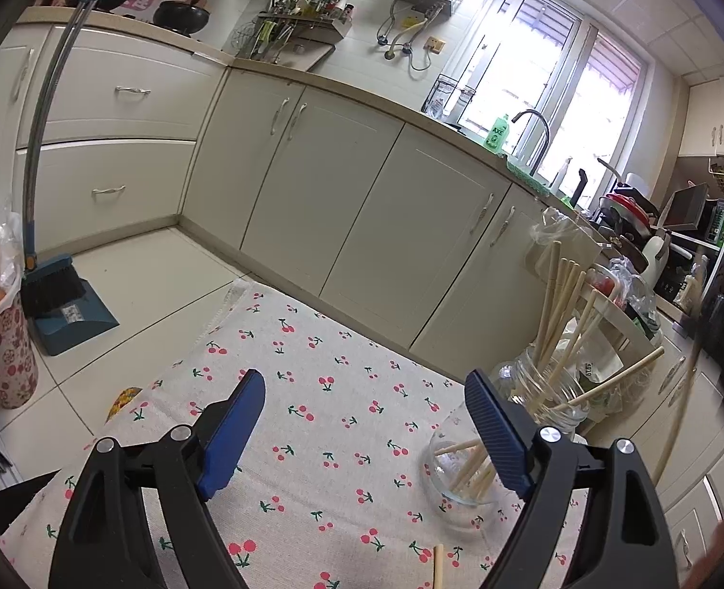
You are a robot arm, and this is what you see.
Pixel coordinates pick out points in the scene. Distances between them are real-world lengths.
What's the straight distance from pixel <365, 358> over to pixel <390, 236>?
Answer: 69.4 centimetres
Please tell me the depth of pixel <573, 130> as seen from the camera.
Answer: 112.6 centimetres
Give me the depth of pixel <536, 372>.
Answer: 15.5 centimetres
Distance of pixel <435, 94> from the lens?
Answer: 120.7 centimetres
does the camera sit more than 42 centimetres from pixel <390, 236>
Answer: yes
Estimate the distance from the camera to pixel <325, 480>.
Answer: 16.0 centimetres
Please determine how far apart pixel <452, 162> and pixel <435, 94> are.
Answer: 73.8 centimetres
